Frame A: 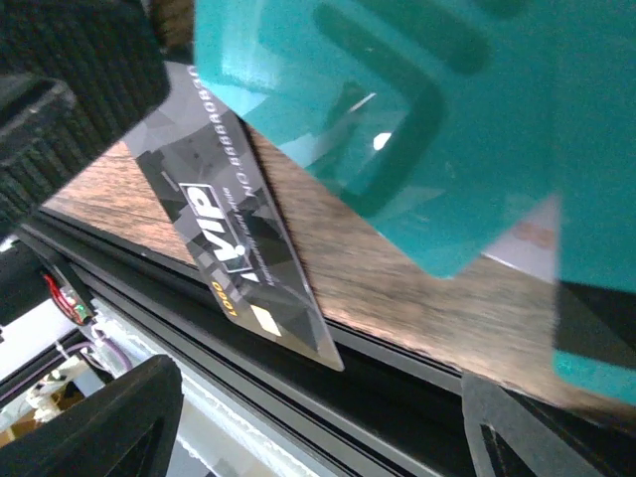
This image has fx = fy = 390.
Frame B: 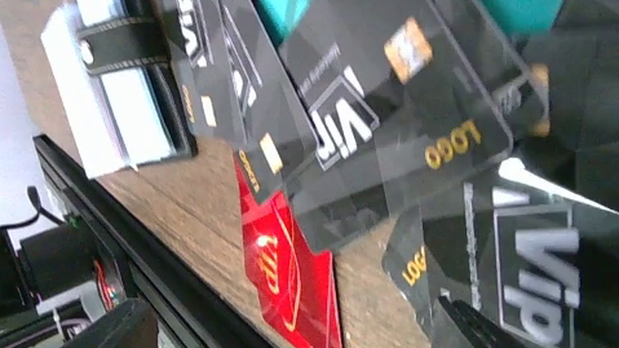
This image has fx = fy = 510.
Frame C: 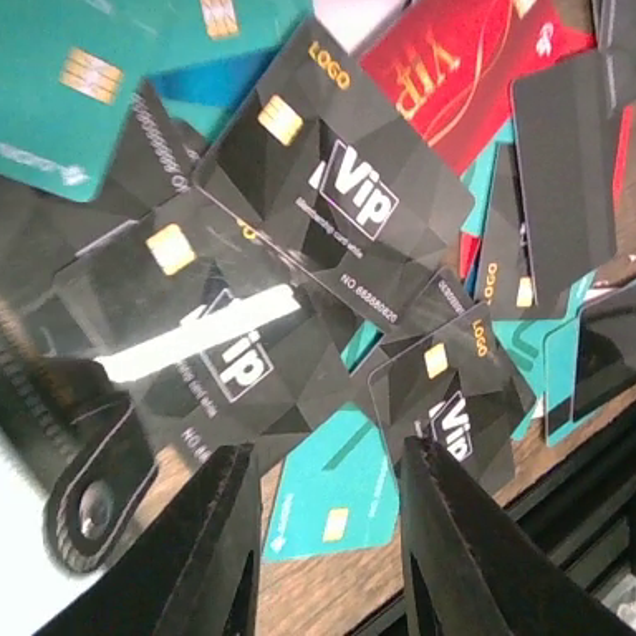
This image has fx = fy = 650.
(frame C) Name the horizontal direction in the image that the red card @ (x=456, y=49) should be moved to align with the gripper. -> left
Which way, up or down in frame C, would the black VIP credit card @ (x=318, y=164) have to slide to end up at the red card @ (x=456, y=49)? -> up
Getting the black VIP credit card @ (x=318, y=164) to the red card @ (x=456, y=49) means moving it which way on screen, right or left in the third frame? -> right
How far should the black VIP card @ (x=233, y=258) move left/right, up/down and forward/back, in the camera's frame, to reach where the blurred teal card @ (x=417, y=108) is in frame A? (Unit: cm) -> right: 3.5, up: 2.1 and back: 6.3
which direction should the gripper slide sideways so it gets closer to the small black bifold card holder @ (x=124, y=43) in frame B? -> left
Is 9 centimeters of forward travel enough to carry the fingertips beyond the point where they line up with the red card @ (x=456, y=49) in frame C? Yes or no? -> No
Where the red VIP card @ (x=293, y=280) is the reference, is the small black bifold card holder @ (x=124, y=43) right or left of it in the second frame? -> left
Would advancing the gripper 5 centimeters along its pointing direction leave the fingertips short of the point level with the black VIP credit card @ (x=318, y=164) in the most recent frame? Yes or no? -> Yes
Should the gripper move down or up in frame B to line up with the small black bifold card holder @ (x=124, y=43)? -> up
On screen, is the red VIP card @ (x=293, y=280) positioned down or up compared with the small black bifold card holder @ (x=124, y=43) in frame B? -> down
